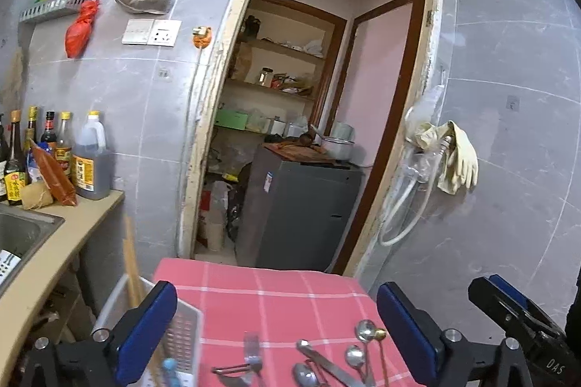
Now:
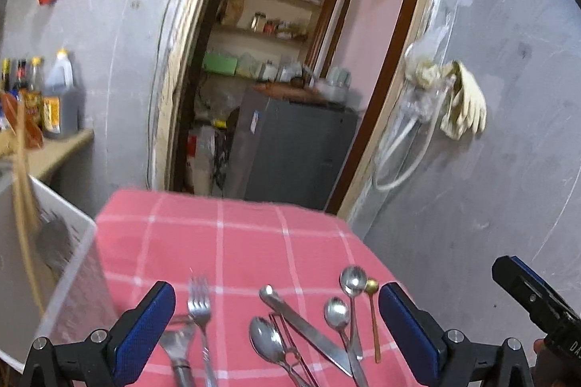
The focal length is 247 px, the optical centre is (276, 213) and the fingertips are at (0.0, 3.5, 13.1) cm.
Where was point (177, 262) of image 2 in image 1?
[231, 324]
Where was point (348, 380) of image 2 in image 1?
out of view
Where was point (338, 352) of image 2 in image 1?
[358, 384]
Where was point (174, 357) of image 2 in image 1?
out of view
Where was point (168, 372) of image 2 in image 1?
out of view
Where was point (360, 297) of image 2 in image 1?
[371, 343]
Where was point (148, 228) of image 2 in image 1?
[203, 298]
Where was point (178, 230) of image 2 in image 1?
[228, 298]
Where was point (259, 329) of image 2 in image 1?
[300, 371]
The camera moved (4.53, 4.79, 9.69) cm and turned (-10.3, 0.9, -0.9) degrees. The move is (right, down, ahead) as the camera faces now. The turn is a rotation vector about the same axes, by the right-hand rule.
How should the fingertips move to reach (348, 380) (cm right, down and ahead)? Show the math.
Match in image 1: out of view, so can't triangulate
Estimated depth ≈ 21.1 cm
Right of the camera ≈ 7.7 cm
Down from the camera ≈ 17.7 cm
From the fingertips = (right, down, depth) − fingertips = (7.7, 17.7, 21.1) − (0.0, 3.5, 13.1) = (7.7, 14.2, 8.0) cm
Would the fingertips close on that exact spot? no
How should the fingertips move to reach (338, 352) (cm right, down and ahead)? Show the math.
Match in image 1: (358, 384)
Lens distortion: too large to triangulate
Estimated depth ≈ 23.7 cm
Right of the camera ≈ 6.9 cm
Down from the camera ≈ 15.5 cm
From the fingertips = (right, down, depth) − fingertips = (6.9, 15.5, 23.7) − (0.0, 3.5, 13.1) = (6.9, 12.0, 10.6) cm
Would the fingertips close on that exact spot? no
